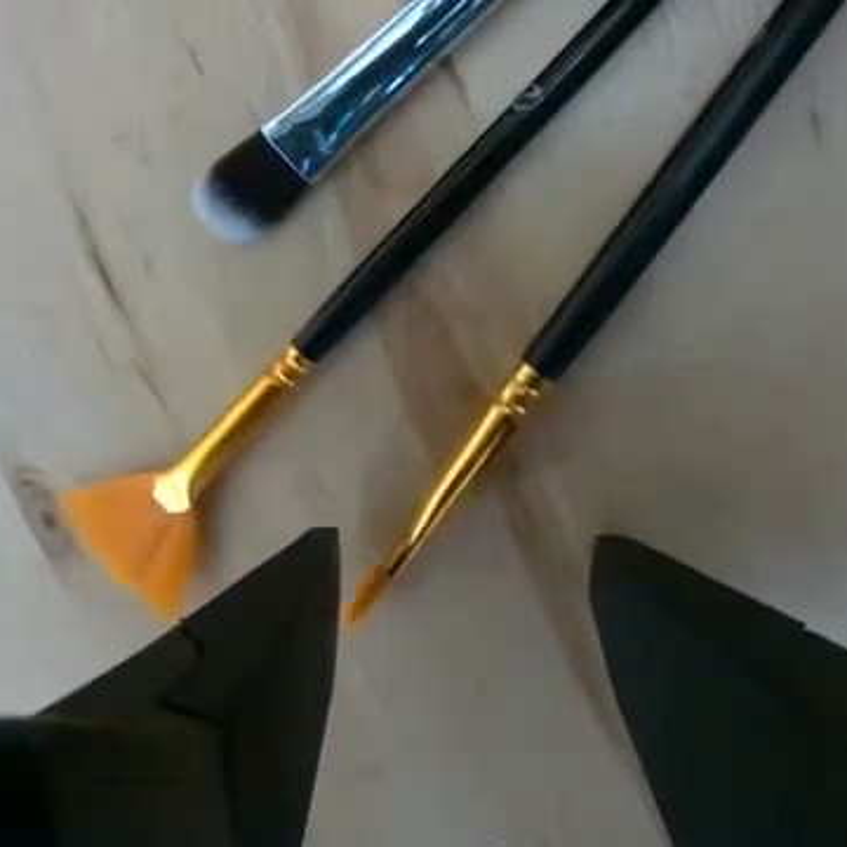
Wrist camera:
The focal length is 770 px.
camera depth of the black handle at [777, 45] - 8 cm.
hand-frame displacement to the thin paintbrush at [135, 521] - Left 5 cm, up 1 cm and back 0 cm.
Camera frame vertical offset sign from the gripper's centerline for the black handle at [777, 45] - Up.
